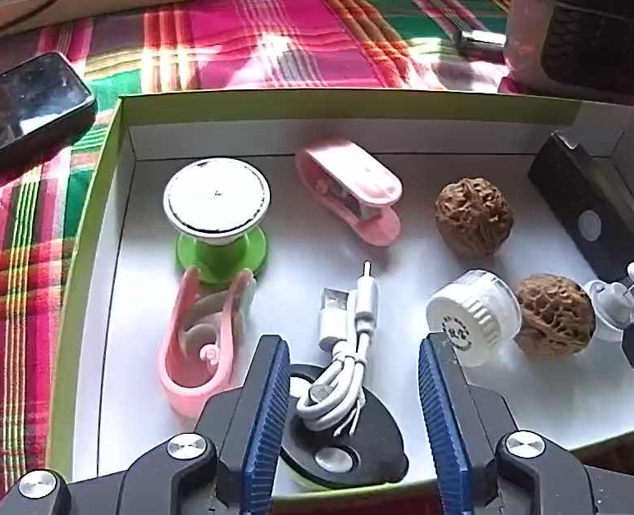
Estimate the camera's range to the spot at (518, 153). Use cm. 22 centimetres
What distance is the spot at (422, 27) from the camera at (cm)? 31 centimetres
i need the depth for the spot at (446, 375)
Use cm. 10 centimetres
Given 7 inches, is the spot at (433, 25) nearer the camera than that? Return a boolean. false
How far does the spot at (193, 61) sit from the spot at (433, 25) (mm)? 164 millimetres
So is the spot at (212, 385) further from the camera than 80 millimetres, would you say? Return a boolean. true
